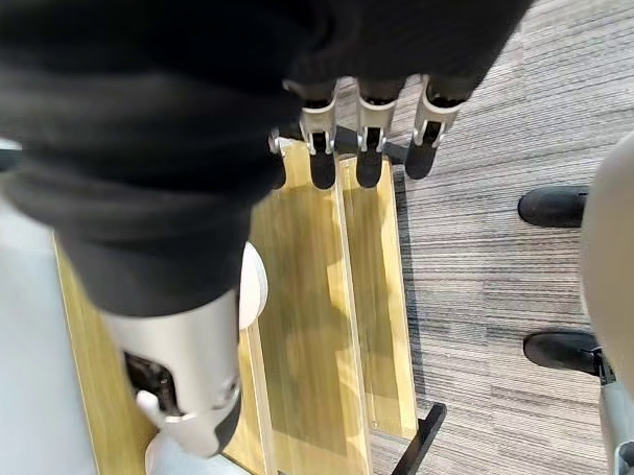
I wonder if point (427,360) is further away from the camera than point (626,86).
a. Yes b. No
Answer: a
I wonder if point (217,408) is further away from the camera than point (564,133).
a. No b. Yes
Answer: a
I wonder if point (516,96) is further away from the camera than point (614,266).
a. No b. Yes
Answer: b
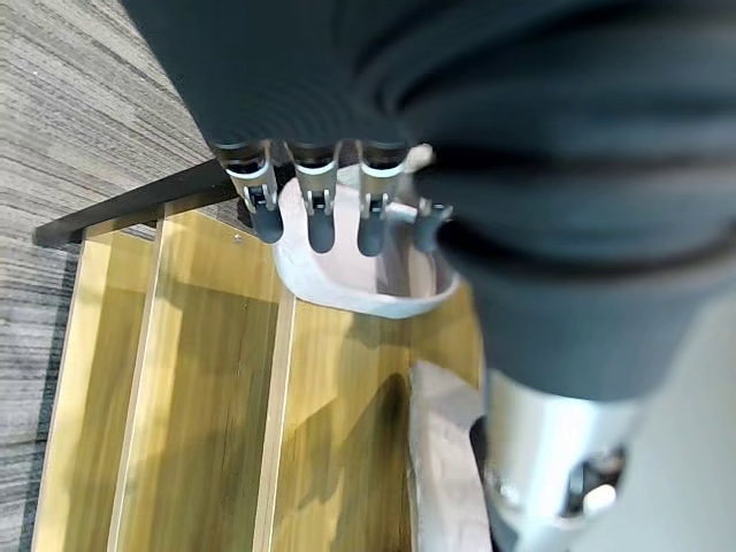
I wonder if point (76,305) is further away from the camera than point (335,176).
a. No b. Yes
Answer: b
I wonder if point (17,73) is further away from the camera than point (156,475).
a. Yes b. No
Answer: a
